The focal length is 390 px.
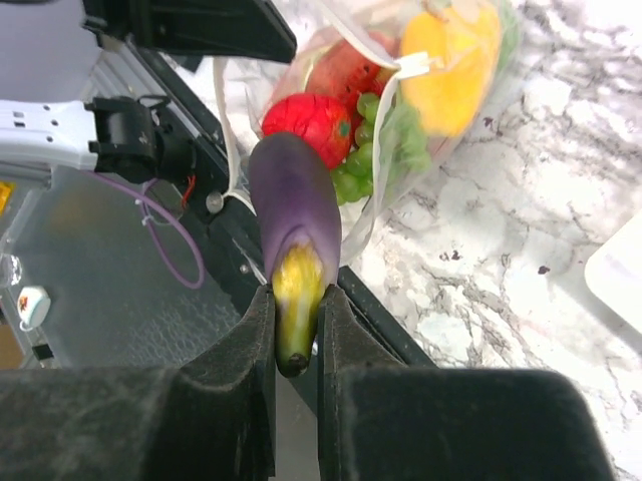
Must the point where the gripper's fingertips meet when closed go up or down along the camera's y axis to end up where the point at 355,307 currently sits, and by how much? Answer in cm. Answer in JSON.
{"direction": "down", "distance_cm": 5.3}

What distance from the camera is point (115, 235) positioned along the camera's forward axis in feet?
2.083

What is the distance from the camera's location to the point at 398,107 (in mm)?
280

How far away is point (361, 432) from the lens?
3.0 centimetres

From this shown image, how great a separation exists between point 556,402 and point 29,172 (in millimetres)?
848

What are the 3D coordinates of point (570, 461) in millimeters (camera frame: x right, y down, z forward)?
(18, 16, 28)

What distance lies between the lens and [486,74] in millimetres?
271

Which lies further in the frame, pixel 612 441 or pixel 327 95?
pixel 612 441

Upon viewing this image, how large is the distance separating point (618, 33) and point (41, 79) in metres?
0.786

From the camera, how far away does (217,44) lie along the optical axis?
22.2cm

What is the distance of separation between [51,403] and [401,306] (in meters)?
0.408

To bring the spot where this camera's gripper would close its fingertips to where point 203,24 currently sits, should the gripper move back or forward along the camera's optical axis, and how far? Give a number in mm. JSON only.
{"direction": "forward", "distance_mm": 64}

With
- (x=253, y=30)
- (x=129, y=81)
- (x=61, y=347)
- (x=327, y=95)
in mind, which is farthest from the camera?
(x=61, y=347)

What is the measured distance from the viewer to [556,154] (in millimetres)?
358

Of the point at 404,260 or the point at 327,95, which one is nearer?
the point at 327,95

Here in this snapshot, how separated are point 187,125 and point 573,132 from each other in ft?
1.590

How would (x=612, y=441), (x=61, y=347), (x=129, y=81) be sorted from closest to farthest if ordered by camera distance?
1. (x=612, y=441)
2. (x=129, y=81)
3. (x=61, y=347)

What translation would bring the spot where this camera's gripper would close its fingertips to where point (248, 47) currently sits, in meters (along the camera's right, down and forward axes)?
(-0.038, -0.132, 0.076)

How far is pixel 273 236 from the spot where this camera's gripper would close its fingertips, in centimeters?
2.7

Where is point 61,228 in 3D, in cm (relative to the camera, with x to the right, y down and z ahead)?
(-47.7, -2.6, 70.8)

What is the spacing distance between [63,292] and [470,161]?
710 mm

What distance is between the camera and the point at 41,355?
72.8 cm

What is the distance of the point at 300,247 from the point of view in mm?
144

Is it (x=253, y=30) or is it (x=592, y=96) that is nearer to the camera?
(x=253, y=30)

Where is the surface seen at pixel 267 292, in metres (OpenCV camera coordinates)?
(-0.019, 0.016, 0.131)

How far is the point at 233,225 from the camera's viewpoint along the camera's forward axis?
0.526 metres

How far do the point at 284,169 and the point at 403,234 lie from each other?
0.261m
